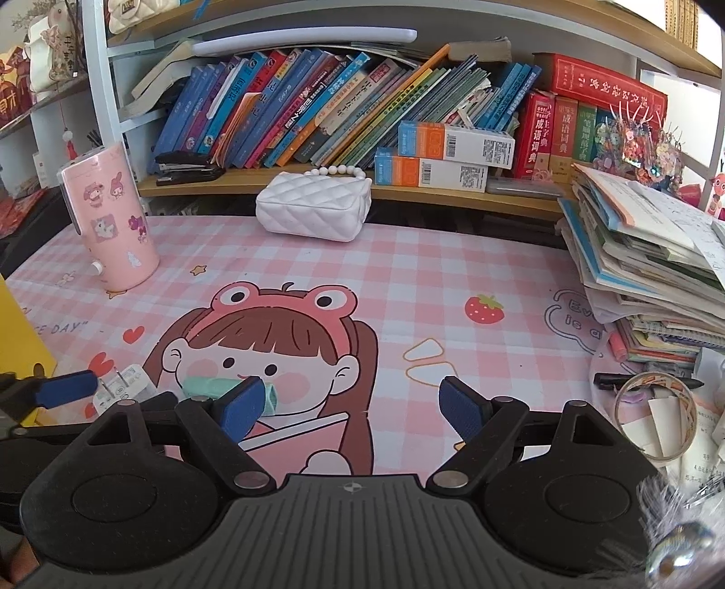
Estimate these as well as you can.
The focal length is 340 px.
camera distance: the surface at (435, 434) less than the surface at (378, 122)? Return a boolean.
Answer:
true
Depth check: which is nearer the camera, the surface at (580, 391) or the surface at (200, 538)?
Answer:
The surface at (200, 538) is closer to the camera.
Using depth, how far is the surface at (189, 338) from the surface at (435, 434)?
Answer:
roughly 218 mm
